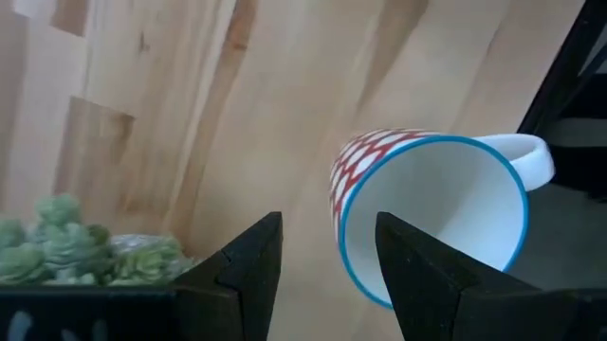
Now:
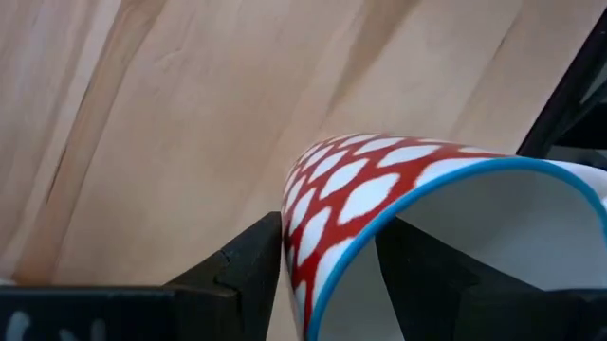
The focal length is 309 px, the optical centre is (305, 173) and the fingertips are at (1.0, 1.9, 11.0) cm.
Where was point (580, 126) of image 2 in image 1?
[580, 98]
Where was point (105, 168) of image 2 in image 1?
[214, 168]
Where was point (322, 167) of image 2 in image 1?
[353, 158]
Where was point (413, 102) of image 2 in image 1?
[421, 101]
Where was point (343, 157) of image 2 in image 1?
[367, 150]
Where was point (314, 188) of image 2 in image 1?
[348, 174]
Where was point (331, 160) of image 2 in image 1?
[359, 153]
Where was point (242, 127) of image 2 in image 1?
[299, 129]
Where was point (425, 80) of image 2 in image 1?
[428, 83]
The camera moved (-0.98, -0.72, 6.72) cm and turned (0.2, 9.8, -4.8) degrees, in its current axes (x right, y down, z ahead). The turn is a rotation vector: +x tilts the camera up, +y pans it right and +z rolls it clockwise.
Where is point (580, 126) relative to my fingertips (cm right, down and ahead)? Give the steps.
Match in image 1: (580, 98)
Lens distortion: small
Without the rotation = (580, 98) rotated by (-0.2, -9.8, 4.8) degrees = (501, 127)
Shift in x = 501 - 580 = -79 px
Pixels from centre = 501 - 305 = 196 px
Depth = (focal length * move right - pixels from centre * move ahead) / shift = (309 * (-0.98) - 196 * 6.72) / (-79) = (-302.82 - 1317.12) / (-79) = -1619.94 / (-79) = 20.5 cm
Right of the camera ≈ 18.6 cm
Down from the camera ≈ -3.2 cm
Offset = (right, down, depth) - fingertips = (18.6, -3.2, 20.5) - (1.0, 1.9, 11.0) = (17.6, -5.1, 9.5) cm
Between the fingers? no
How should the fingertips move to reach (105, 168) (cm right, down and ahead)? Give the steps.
Match in image 1: (214, 168)
Lens distortion: small
Without the rotation = (214, 168) rotated by (-0.2, -9.8, 4.8) degrees = (154, 158)
Shift in x = 154 - 105 = 49 px
Pixels from centre = 154 - 305 = -151 px
Depth = (focal length * move right - pixels from centre * move ahead) / shift = (309 * (-0.98) - (-151) * 6.72) / 49 = (-302.82 - (-1014.72)) / 49 = 711.9 / 49 = 14.5 cm
Right of the camera = (x - centre x) * depth / focal length = (105 - 305) * 14.5 / 309 = -9.4 cm
Down from the camera = (y - centre y) * depth / focal length = (168 - 173) * 14.5 / 309 = -0.2 cm
Offset = (right, down, depth) - fingertips = (-9.4, -0.2, 14.5) - (1.0, 1.9, 11.0) = (-10.4, -2.1, 3.5) cm
Between the fingers? no
